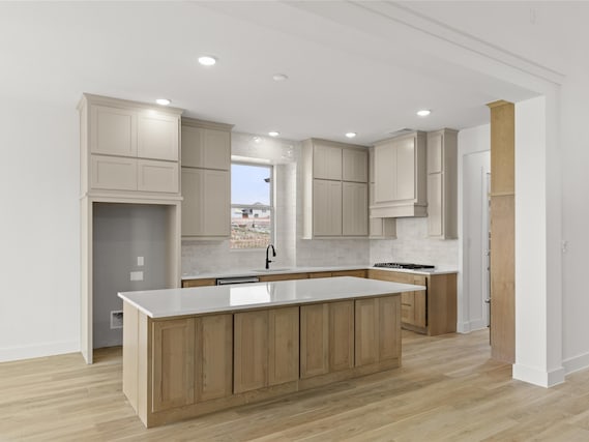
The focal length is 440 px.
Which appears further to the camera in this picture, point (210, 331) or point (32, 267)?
point (32, 267)

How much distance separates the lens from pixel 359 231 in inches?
276

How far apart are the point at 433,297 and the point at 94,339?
4.16m

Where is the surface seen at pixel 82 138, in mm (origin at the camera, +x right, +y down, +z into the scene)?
(-2306, -900, 4797)

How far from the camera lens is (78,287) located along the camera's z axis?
4993 mm

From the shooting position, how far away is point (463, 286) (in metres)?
5.91

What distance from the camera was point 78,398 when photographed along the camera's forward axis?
11.6 ft

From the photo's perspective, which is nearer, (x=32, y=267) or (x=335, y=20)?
(x=335, y=20)

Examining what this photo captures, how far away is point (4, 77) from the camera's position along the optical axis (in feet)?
13.1

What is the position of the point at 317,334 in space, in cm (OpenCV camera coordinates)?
(19, 96, 369)

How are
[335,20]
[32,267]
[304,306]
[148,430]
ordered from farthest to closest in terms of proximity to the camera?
[32,267] → [304,306] → [148,430] → [335,20]

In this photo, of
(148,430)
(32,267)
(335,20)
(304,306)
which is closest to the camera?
(335,20)

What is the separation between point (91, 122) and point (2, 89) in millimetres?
860

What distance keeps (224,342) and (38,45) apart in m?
2.61

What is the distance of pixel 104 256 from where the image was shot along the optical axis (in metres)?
5.15

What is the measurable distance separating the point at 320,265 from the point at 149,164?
317 centimetres

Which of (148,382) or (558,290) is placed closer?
(148,382)

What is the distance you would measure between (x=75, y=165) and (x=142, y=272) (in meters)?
1.46

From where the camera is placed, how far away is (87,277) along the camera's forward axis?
4.55 m

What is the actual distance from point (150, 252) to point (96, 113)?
175 cm

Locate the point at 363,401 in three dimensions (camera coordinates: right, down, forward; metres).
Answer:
(0.54, 1.41, 3.43)

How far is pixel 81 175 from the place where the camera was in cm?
494

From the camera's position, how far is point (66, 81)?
160 inches
